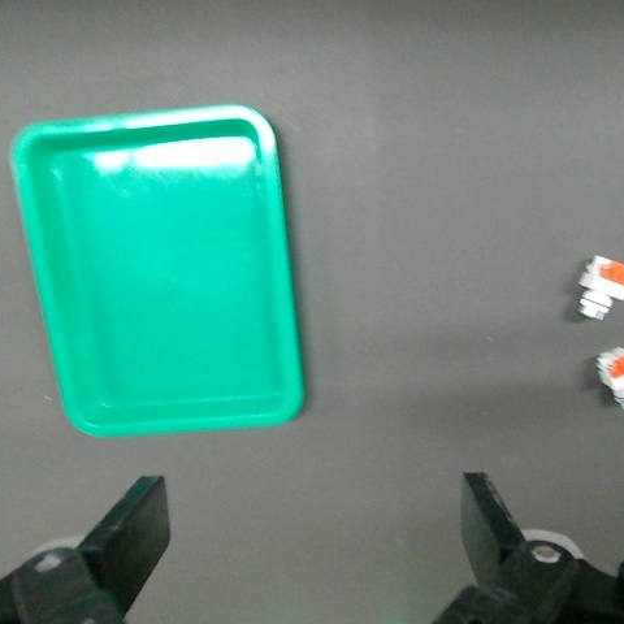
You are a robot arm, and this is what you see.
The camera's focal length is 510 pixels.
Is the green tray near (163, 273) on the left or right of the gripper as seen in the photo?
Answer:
left
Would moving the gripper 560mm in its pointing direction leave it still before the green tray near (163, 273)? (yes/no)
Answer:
no
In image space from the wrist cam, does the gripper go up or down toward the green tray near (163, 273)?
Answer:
up
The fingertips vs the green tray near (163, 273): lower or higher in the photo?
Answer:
lower
